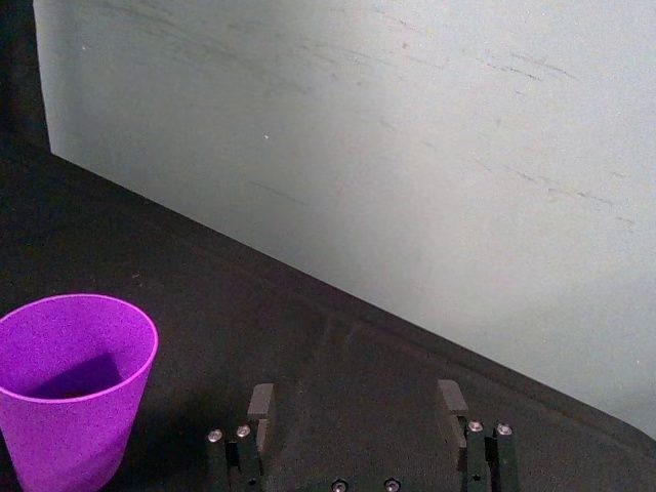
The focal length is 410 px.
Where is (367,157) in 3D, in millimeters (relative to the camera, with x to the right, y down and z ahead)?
(66, -148, 668)

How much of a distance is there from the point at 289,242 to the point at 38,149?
41.9 cm

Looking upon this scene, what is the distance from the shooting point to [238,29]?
66.0cm

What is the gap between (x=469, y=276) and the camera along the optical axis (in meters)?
0.68

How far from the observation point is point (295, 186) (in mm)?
730

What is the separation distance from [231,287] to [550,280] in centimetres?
52.1

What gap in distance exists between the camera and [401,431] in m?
0.29

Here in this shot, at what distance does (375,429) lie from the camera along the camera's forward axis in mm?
285

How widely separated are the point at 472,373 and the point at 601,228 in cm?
37.7

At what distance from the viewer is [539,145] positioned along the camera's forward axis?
1.902 ft

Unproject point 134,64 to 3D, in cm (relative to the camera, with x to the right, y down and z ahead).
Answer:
(-35.7, -33.9, 74.2)

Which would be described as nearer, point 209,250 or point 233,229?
point 209,250

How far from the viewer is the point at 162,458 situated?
229 mm

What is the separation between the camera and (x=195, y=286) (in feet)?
1.19

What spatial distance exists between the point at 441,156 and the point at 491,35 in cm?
17.6

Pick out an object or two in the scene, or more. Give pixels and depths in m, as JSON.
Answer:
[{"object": "cup", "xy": [71, 384], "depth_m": 0.213}]

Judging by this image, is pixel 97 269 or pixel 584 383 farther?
pixel 584 383

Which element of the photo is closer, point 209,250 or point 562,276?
point 209,250
